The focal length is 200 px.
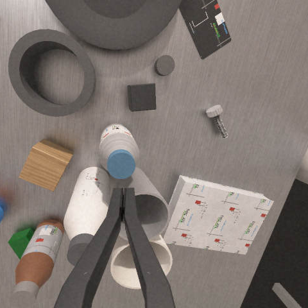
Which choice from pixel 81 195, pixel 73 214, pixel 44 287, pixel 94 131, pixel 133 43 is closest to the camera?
pixel 73 214

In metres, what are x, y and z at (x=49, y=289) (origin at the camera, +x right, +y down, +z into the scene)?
(-0.215, 0.277, 0.383)

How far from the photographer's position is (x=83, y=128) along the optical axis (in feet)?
0.993

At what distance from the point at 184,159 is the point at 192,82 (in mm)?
133

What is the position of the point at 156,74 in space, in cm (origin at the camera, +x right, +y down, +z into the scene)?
(0.3, -12.3, 30.4)

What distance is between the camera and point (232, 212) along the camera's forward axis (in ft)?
1.270

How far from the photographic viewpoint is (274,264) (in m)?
2.005

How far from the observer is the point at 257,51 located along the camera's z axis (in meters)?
0.330

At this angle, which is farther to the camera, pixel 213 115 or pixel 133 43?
pixel 213 115

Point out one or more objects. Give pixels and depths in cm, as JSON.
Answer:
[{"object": "cube", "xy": [45, 164], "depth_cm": 25.7}, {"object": "cap", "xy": [164, 65], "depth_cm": 28.8}, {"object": "block", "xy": [142, 97], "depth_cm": 27.4}, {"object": "cup", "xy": [146, 204], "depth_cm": 31.2}, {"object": "bottle", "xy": [118, 149], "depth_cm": 21.0}]

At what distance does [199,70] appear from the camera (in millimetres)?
318

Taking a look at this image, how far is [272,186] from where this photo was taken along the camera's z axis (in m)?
0.426

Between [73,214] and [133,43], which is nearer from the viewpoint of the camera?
[73,214]

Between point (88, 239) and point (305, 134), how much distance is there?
431 millimetres

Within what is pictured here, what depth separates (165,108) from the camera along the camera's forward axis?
32.4cm

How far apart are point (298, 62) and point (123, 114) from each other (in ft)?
1.007

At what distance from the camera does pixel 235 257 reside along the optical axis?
46.9cm

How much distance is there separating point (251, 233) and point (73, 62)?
17.75 inches
